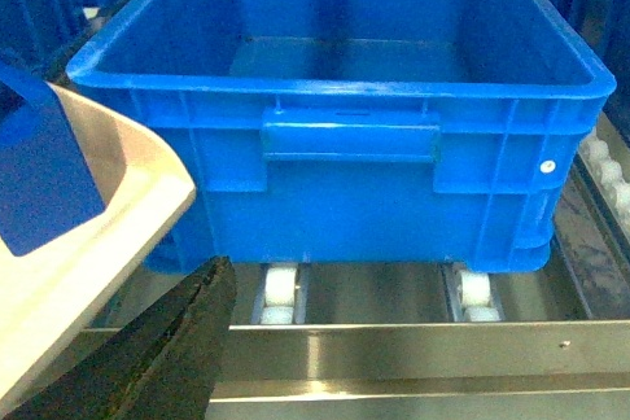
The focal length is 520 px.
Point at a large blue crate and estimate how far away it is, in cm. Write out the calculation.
Position in the image: (344, 96)
Endpoints: (86, 93), (608, 93)
Size in pixels = 608 - 86 = 522 px
Real size ≈ 29.8 cm
Distance from the camera = focal length * real size / size in pixels = 520 * 29.8 / 522 = 29.7 cm
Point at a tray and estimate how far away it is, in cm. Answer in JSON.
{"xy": [100, 224], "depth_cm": 27.3}
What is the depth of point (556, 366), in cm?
38.1
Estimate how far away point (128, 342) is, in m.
0.075
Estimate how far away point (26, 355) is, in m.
0.225
